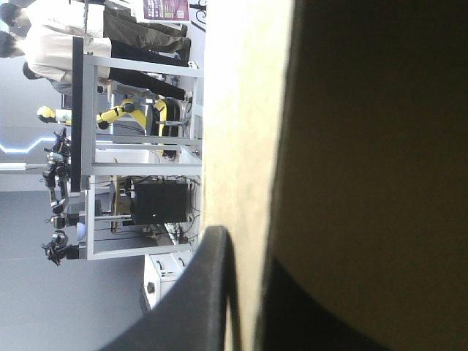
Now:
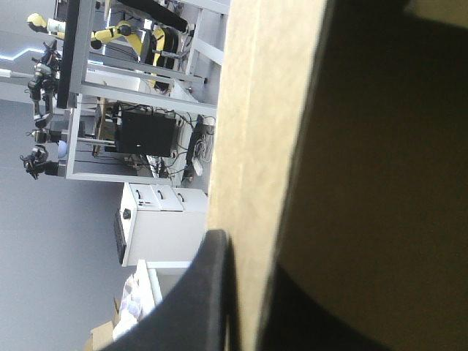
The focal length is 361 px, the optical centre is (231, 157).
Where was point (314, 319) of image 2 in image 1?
on the gripper
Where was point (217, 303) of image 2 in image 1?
on the gripper
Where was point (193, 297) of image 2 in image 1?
on the gripper
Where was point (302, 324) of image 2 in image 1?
on the gripper
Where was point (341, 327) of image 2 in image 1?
on the gripper
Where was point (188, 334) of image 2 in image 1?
on the gripper
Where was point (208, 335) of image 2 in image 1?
on the gripper
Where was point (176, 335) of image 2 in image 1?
on the gripper
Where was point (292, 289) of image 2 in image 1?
on the gripper
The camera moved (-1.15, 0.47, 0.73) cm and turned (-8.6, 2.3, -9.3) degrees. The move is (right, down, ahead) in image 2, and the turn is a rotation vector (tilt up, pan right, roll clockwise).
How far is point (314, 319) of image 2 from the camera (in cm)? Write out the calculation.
Match in image 1: it moves with the camera, so can't triangulate
Depth ≈ 6.7 cm
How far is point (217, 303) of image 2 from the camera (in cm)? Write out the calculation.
Match in image 1: it moves with the camera, so can't triangulate
Depth ≈ 7.5 cm
